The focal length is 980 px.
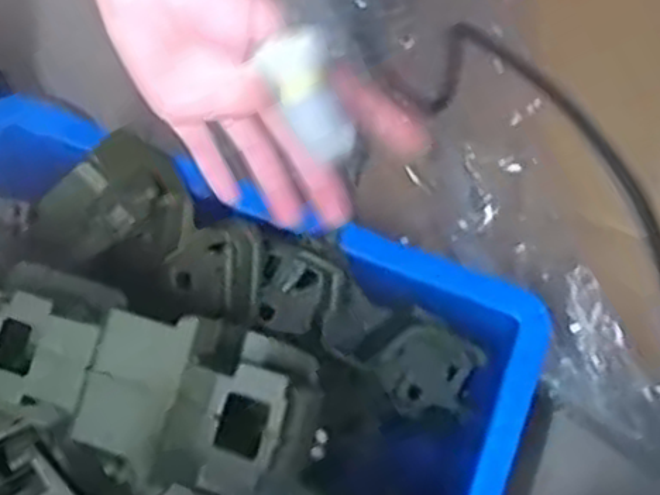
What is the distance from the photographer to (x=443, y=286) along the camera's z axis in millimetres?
631

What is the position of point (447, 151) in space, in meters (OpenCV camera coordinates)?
(0.098, -0.081, 0.836)

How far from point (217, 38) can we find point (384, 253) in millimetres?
277

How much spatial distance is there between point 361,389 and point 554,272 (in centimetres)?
23.0

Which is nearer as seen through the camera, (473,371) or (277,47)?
(277,47)

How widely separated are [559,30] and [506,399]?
0.42m

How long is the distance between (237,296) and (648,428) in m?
0.37

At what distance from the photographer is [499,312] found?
24.68 inches

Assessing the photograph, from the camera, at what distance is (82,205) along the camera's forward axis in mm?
581

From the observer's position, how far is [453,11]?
95.0 centimetres

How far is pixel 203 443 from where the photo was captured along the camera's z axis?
42.3 cm

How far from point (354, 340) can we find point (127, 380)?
20.3cm

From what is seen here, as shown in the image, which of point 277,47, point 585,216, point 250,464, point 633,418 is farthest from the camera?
point 585,216

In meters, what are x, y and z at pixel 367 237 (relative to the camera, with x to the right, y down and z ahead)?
(0.024, -0.006, 0.634)

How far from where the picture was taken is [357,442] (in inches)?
23.34

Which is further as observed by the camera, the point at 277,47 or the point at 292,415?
the point at 292,415

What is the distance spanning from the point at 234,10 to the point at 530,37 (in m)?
0.58

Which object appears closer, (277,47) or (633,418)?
(277,47)

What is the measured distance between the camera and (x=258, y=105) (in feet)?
1.39

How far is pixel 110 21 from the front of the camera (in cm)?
38.3

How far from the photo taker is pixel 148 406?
0.44 metres

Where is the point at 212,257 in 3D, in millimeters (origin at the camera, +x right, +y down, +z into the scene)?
(-68, 6, 559)

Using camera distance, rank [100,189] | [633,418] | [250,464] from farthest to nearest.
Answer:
[633,418], [100,189], [250,464]
